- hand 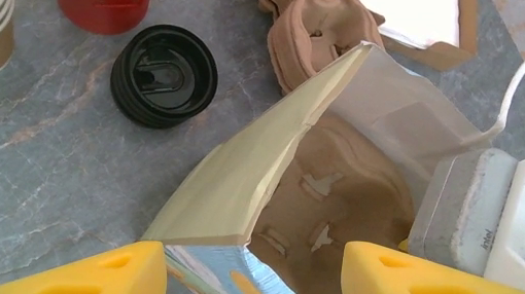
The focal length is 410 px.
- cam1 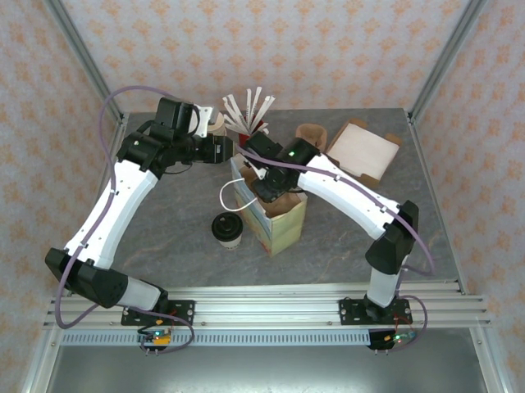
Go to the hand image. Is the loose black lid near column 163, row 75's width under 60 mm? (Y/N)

N

